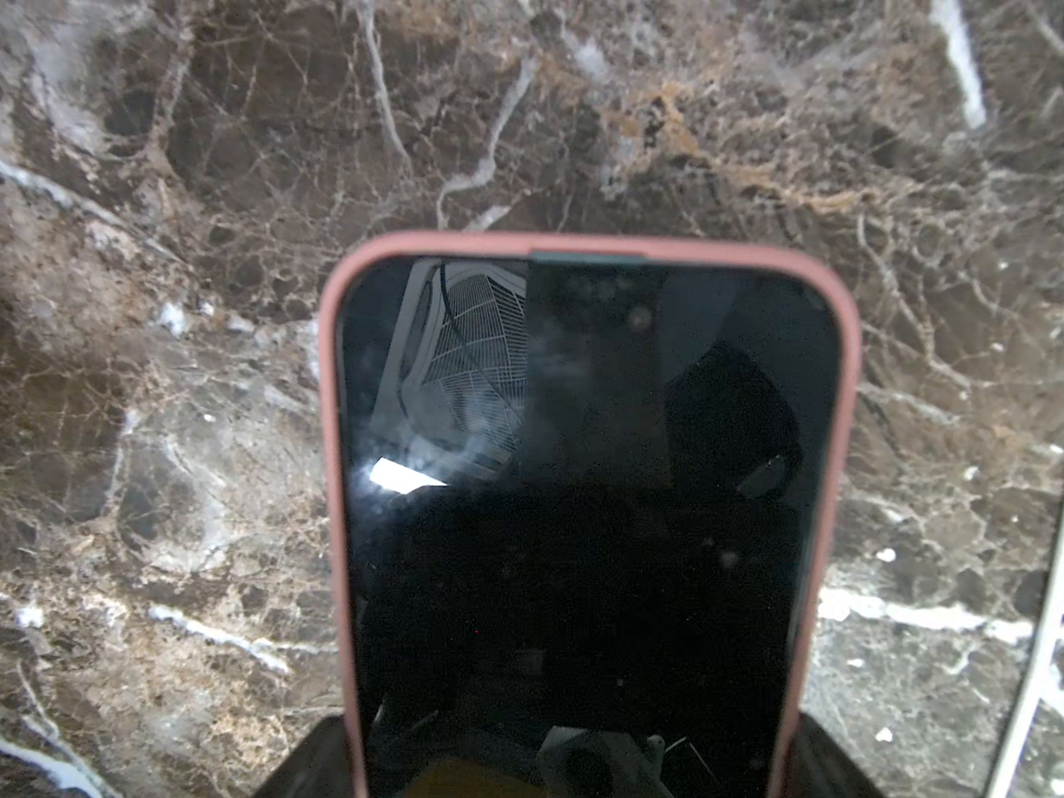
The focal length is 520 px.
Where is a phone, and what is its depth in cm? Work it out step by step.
Pixel: (611, 638)
Edge pixels: (335, 576), (820, 576)
Span in the image = 820 - 335 = 485 px
Physical span ≈ 8.2 cm
Depth = focal length * physical span / span in the image = 520 * 8.2 / 485 = 8.8 cm
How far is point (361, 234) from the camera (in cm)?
14.2
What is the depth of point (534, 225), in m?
0.139
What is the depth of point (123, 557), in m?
0.160
